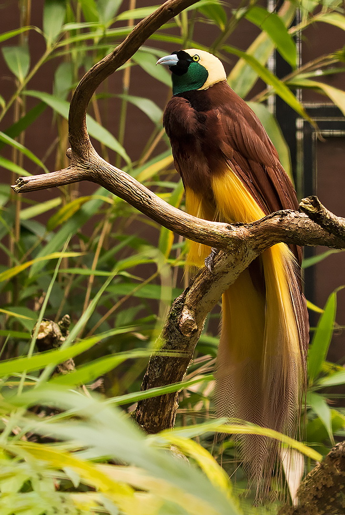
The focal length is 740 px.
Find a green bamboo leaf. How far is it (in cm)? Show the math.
Location: (238, 430)
Opposite edges: (149, 437), (320, 455)
Size in pixels = sqrt((320 - 149)^2 + (455 - 437)^2) = 172 px
Physical size ≈ 17.5 cm
Distance = focal length * physical size / size in pixels = 740 * 17.5 / 172 = 75.3 cm
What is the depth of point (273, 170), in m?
1.126
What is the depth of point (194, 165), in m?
1.101
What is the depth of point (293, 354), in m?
1.059
